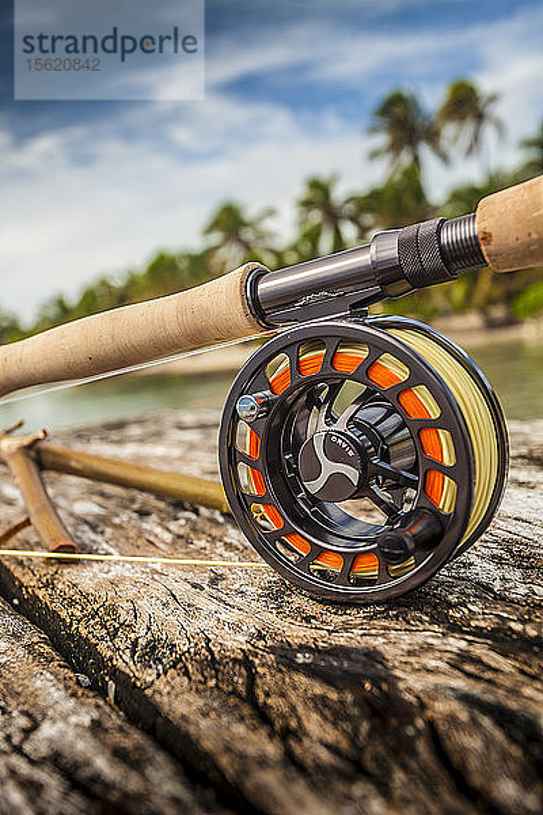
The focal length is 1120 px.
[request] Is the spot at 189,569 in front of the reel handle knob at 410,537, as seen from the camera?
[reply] No.
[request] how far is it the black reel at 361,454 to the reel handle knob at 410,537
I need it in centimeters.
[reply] About 3.6 cm.
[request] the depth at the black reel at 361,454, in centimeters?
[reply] About 38.8 cm.
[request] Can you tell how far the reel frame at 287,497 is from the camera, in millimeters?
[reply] About 406 mm.
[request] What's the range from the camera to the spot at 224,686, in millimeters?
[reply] About 358 mm.
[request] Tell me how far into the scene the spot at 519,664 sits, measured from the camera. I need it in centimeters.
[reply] About 35.1 cm.
